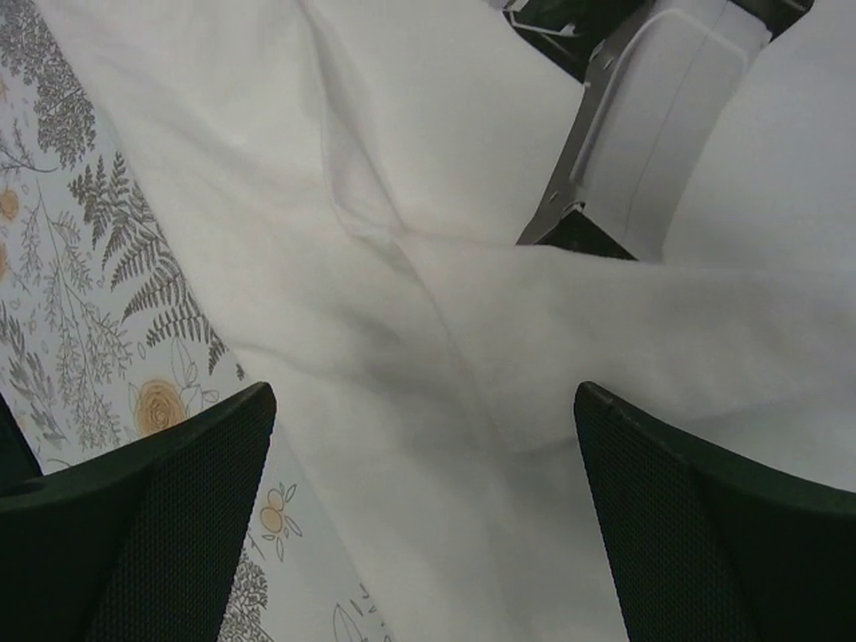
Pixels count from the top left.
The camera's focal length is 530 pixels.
**Is the gripper going to be short of the floral tabletop cover at <111, 351> even after moving 12 cm in the direction it points? Answer in JSON.**
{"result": false}

**What's the approach-axis offset to the cloth at <423, 347> from the fingertips, in centimetres? Answer in JSON.**
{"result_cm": 3.2}

**Is the gripper lined up with the cloth at <423, 347> to within 5 cm? Answer in JSON.**
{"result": true}

**lateral delta fingertips to the floral tabletop cover at <111, 351>
[centimetres] Answer in JSON. Positive means right.**
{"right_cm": -16.4}

